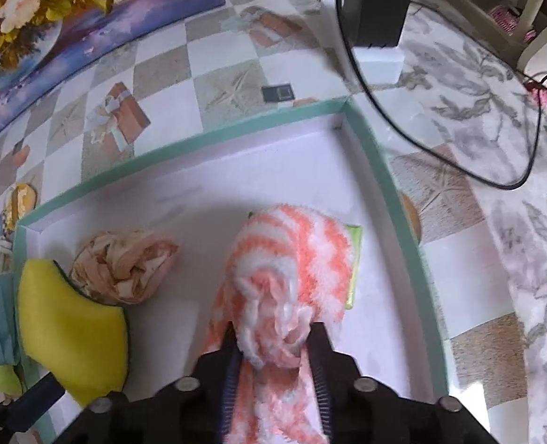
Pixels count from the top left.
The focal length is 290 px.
1. The surface at [316, 373] and the surface at [460, 389]: which is further from the camera?
That's the surface at [460, 389].
2. Compute the depth of the surface at [204, 15] in camera coordinates.
I'd say 28.4 centimetres.
3. Who is nearer to the camera, the surface at [47, 232] or the surface at [88, 93]?
Should be the surface at [47, 232].
4. Tell me how far into the scene the surface at [75, 222] sits, measured from the camera.
20.6 centimetres, roughly.
5. From the surface at [75, 222], how far is the surface at [204, 15]?
I get 28.1 centimetres.
6. how far away is the surface at [472, 115] from the camera in this shot
The depth is 20.5 centimetres.
